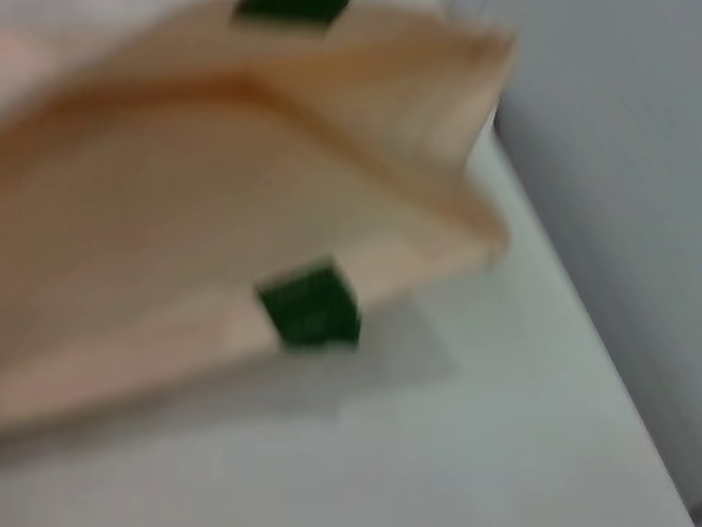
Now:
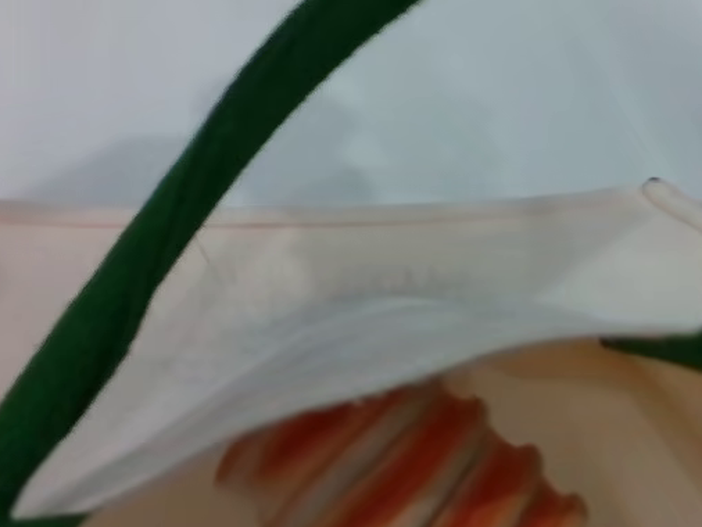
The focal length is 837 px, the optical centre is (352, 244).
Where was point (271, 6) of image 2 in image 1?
out of view
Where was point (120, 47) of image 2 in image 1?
out of view
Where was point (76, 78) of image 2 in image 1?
out of view
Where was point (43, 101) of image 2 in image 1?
out of view
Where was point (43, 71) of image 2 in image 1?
out of view
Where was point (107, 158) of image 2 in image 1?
out of view
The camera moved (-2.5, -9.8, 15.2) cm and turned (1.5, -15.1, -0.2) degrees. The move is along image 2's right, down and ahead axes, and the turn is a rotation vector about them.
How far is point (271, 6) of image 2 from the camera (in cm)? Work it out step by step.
In image 1: out of view, so can't triangulate
Estimated depth ~ 51.1 cm
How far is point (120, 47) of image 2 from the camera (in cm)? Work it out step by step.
In image 1: out of view, so can't triangulate
Estimated depth ~ 48.0 cm
